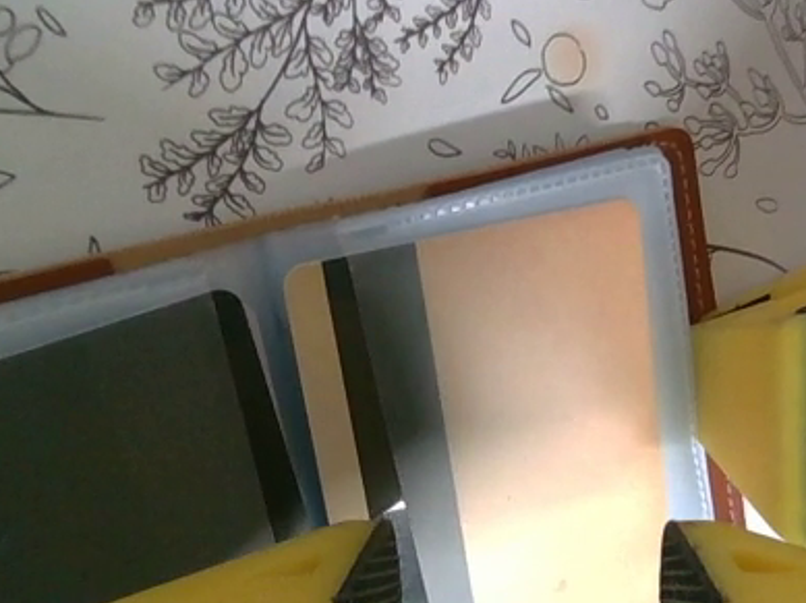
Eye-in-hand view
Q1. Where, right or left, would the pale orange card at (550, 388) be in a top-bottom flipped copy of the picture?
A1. right

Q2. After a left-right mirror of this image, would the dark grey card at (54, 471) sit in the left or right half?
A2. right

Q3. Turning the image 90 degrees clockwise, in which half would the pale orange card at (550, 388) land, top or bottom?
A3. bottom

